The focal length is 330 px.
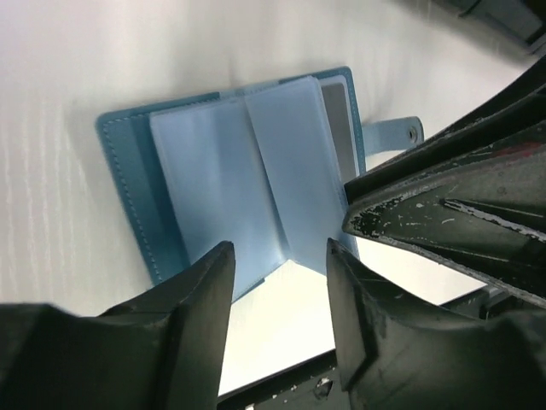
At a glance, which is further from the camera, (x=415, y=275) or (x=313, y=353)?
(x=415, y=275)

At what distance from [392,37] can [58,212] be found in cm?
23.3

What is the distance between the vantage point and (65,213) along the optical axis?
136 millimetres

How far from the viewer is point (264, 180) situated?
6.96 inches

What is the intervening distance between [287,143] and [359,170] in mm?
98

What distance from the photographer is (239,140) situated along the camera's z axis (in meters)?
0.163

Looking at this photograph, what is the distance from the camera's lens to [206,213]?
16.3 centimetres

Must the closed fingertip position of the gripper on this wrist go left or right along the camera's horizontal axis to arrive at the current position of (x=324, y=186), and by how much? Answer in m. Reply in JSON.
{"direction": "right", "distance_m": 0.018}

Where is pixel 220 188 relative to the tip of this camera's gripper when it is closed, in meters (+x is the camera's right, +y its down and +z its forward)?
(-0.029, -0.028, 0.016)

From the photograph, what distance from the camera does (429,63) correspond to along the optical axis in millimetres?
265

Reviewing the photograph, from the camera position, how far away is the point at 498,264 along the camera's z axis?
0.400 feet

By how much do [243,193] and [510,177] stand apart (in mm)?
114

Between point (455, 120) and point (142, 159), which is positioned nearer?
point (142, 159)

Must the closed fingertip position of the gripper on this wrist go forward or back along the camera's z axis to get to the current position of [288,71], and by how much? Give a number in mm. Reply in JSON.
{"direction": "forward", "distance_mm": 40}

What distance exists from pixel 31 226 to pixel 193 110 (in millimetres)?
80

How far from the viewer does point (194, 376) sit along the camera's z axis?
8.2 cm

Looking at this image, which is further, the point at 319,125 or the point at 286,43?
the point at 286,43

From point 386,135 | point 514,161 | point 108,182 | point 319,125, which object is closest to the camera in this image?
point 514,161

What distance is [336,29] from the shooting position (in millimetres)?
205

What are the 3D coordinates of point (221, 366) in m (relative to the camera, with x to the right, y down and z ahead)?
(-0.020, 0.057, 0.117)

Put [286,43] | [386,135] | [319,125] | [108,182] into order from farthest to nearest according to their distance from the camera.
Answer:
1. [386,135]
2. [286,43]
3. [108,182]
4. [319,125]

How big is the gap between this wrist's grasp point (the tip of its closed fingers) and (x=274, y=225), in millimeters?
39

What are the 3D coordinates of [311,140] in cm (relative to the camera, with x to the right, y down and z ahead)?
(1.3, -2.5, 12.9)

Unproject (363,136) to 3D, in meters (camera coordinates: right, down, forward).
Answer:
(0.058, -0.047, 0.227)

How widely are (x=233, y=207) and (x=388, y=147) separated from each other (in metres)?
0.120

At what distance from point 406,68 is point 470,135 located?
157 mm

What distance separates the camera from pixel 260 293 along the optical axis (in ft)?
0.661
